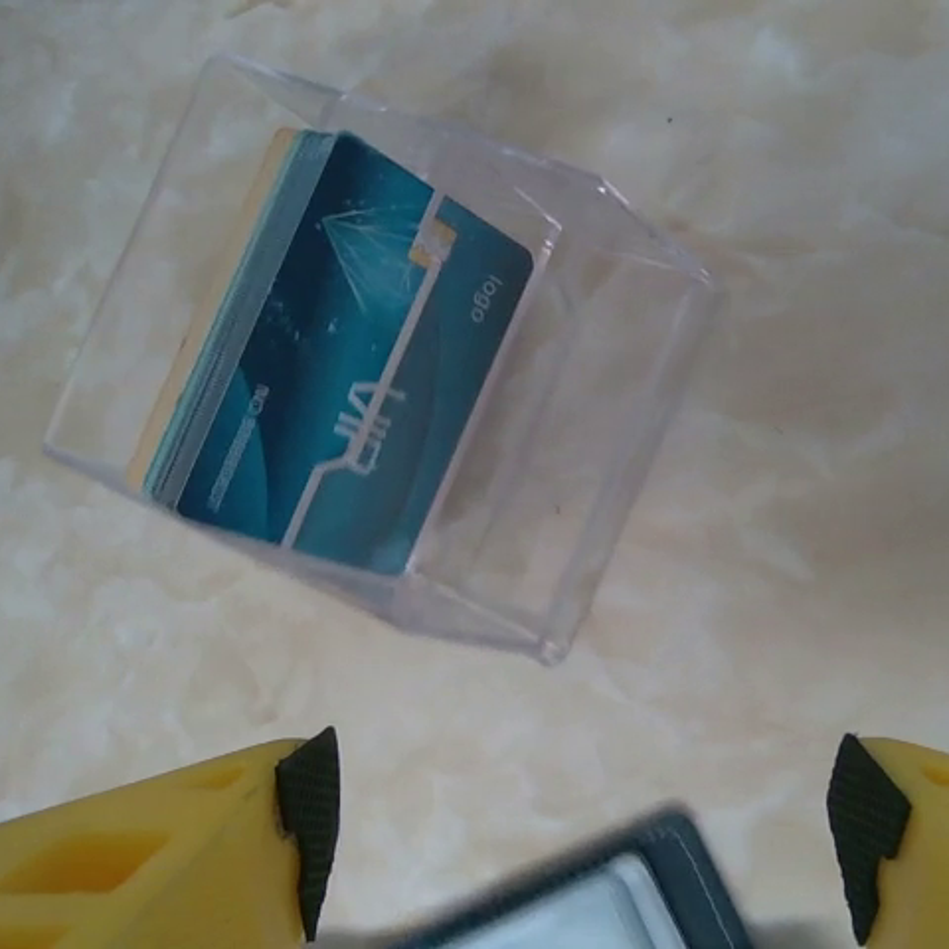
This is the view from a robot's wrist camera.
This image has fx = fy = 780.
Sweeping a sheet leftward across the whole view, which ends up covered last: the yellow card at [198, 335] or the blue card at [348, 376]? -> the yellow card
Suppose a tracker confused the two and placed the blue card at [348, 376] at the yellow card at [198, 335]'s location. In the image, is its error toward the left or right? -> left
